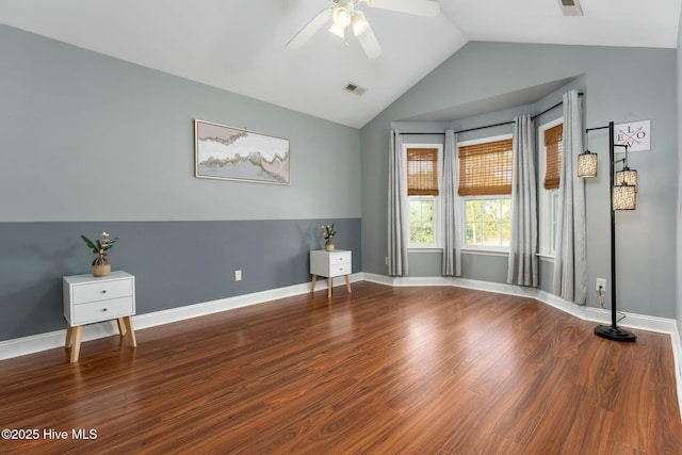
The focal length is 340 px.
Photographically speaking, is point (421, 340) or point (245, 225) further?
point (245, 225)

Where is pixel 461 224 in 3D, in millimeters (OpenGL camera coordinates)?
(1825, 48, -5105)

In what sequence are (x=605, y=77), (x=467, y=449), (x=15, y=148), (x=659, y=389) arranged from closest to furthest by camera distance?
(x=467, y=449), (x=659, y=389), (x=15, y=148), (x=605, y=77)

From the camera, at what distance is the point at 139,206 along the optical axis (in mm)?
3293

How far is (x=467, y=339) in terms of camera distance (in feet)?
9.69

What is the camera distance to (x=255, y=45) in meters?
3.45

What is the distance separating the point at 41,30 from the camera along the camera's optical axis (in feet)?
8.92

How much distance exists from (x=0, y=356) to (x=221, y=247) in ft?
6.41

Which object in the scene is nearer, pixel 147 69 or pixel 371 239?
pixel 147 69

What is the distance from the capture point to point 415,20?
374 centimetres

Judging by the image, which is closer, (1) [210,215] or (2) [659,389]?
(2) [659,389]

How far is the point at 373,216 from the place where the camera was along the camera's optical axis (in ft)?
18.1

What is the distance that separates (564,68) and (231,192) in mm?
3913

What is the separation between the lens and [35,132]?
2740 mm

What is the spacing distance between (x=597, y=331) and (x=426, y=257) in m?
2.45

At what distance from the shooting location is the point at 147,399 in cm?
204

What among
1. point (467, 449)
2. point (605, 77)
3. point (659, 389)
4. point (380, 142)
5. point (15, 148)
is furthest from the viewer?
point (380, 142)

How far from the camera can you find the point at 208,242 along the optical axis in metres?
3.81

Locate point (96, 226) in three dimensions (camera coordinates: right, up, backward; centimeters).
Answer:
(-220, 1, -305)

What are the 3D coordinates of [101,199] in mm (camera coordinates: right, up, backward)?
(-2172, 252, -3072)

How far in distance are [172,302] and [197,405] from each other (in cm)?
183

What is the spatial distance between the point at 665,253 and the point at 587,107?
1.55 metres

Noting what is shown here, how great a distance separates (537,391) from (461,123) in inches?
156
